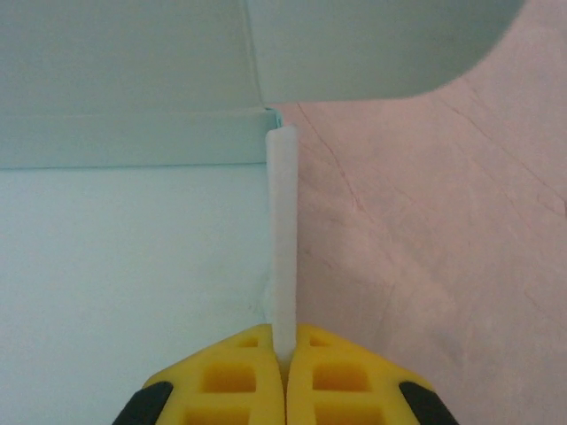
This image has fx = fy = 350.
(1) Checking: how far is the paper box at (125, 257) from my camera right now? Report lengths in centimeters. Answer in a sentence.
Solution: Seen from the camera, the paper box at (125, 257) lies at a depth of 12.2 cm.
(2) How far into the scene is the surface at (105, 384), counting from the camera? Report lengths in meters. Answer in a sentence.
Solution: Seen from the camera, the surface at (105, 384) lies at a depth of 0.121 m.
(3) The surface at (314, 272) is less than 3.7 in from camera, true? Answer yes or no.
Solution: no
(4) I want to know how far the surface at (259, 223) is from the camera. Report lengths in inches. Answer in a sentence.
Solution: The distance from the camera to the surface at (259, 223) is 4.6 in.
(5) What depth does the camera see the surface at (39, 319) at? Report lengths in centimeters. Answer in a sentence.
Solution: Looking through the camera, the surface at (39, 319) is about 12.3 cm away.
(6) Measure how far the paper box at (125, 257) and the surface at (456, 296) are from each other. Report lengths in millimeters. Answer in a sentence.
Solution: The distance separating the paper box at (125, 257) and the surface at (456, 296) is roughly 114 mm.
